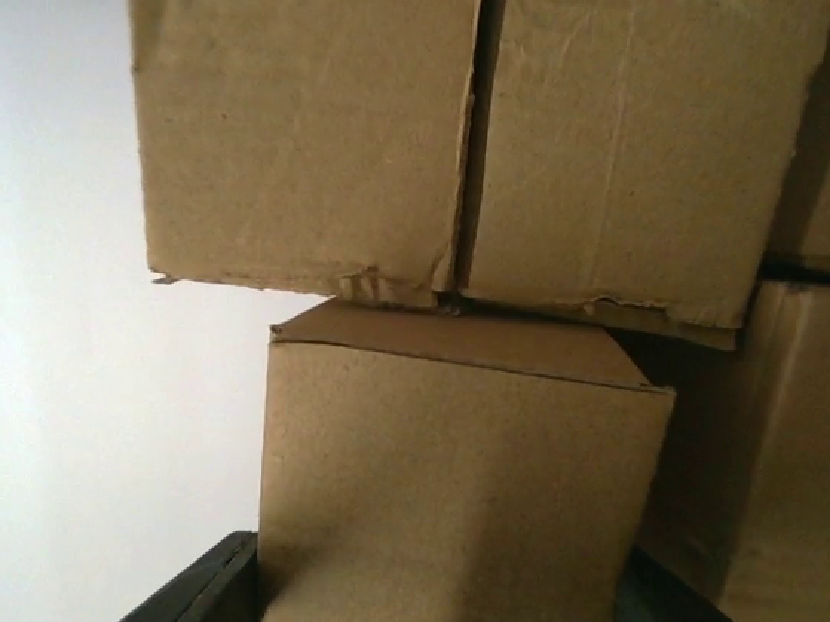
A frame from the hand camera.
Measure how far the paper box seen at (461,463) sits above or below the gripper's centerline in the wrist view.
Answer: In the wrist view, the vertical jog that puts the tool tip in line with the paper box seen at (461,463) is 2.8cm up.
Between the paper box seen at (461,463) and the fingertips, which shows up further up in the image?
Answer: The paper box seen at (461,463) is further up in the image.
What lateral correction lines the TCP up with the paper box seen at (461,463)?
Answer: Lining my fingers up with the paper box seen at (461,463) takes a sideways move of 0.5cm to the right.
